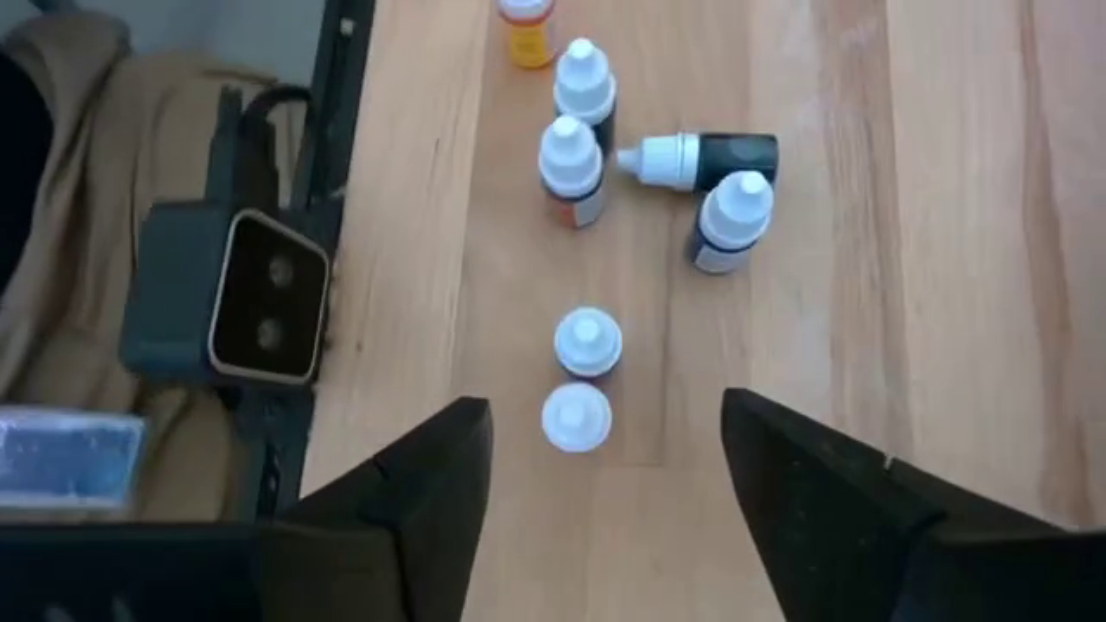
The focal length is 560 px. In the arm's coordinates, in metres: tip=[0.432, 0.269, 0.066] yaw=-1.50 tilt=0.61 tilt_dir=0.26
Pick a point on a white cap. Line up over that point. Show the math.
White cap: at (578, 406)
Where the gripper would land: (615, 418)
Error right in the picture ~ -0.009 m
Error up in the picture ~ 0.003 m
Picture right, in the arm's axes = (cos(yaw), sin(yaw)) = (cos(-1.50), sin(-1.50)) = (0.071, -0.997)
Picture up, in the arm's axes = (-sin(yaw), cos(yaw)) = (0.997, 0.071)
Move = error right * picture right + error up * picture up = -0.009 * (0.071, -0.997) + 0.003 * (0.997, 0.071) = (0.002, 0.009) m
Goal = tip + move = (0.432, 0.269) + (0.002, 0.009) = (0.434, 0.278) m
Length of the move = sqrt(0.002**2 + 0.009**2) = 0.009 m
Lined up to begin with (within 0.02 m)? 0.009 < 0.02, so yes
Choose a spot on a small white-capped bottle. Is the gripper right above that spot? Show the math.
Small white-capped bottle: at (584, 88)
Where the gripper would land: (615, 418)
Error right in the picture ~ -0.006 m
Error up in the picture ~ 0.089 m
Picture right, in the arm's axes = (cos(yaw), sin(yaw)) = (cos(-1.50), sin(-1.50)) = (0.071, -0.997)
Picture up, in the arm's axes = (-sin(yaw), cos(yaw)) = (0.997, 0.071)
Move = error right * picture right + error up * picture up = -0.006 * (0.071, -0.997) + 0.089 * (0.997, 0.071) = (0.088, 0.012) m
Goal = tip + move = (0.432, 0.269) + (0.088, 0.012) = (0.520, 0.281) m
Length of the move = sqrt(0.088**2 + 0.012**2) = 0.089 m
Lined up (within 0.02 m)? 0.089 >= 0.02, so no
